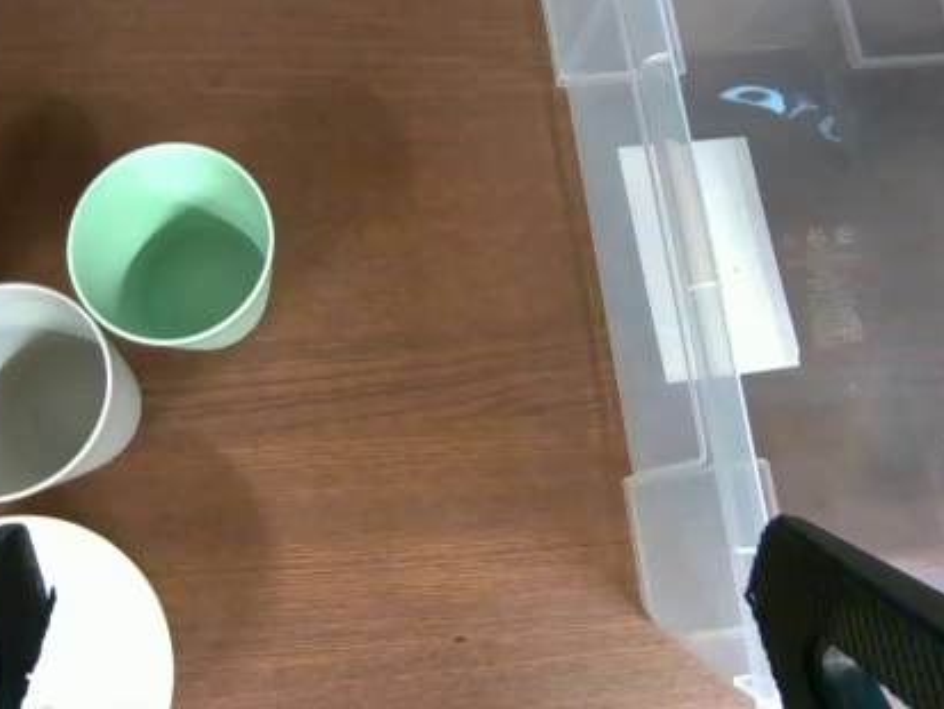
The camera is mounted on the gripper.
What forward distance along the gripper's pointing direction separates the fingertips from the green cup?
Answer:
The green cup is 24.7 cm ahead.
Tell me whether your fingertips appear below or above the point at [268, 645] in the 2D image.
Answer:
In the 2D image, the fingertips are above the point at [268, 645].
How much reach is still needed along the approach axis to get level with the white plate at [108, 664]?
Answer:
About 13.7 cm along the axis.
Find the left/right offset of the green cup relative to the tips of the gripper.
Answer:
About 10.7 cm left, I think.
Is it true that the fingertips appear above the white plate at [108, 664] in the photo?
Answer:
Yes.
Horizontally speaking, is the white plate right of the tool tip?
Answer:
No.
